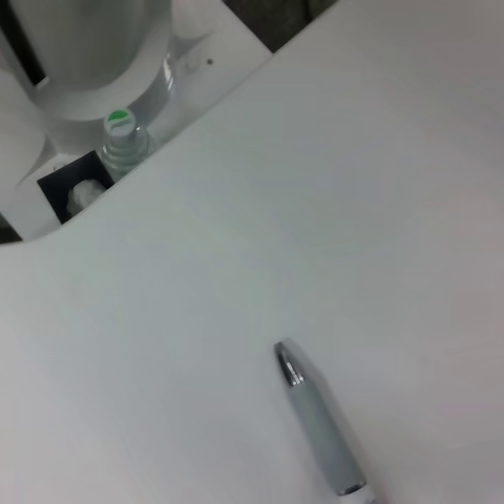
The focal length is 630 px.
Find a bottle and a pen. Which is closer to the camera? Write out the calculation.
Bottle: at (129, 146), depth ≈ 64.3 cm
Pen: at (339, 466), depth ≈ 22.3 cm
Compare the depths: 22.3 < 64.3
Closer: pen
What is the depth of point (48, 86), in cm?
66.4
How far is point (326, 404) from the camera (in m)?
0.232
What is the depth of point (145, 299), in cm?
24.7
